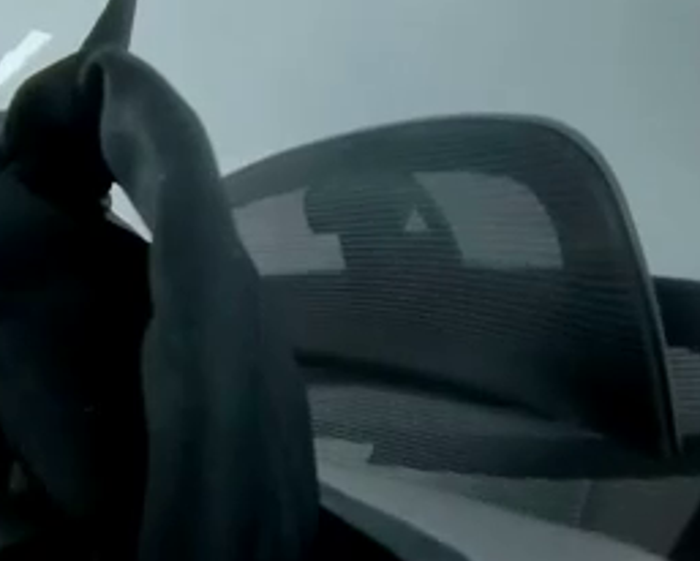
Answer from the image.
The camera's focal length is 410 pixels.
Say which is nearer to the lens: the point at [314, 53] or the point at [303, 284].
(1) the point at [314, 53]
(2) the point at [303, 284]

(2) the point at [303, 284]

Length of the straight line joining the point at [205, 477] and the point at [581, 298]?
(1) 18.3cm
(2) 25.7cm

(1) 18.3cm

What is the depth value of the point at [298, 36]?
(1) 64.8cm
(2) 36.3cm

(2) 36.3cm

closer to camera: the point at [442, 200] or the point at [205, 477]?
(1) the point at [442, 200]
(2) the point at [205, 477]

(2) the point at [205, 477]

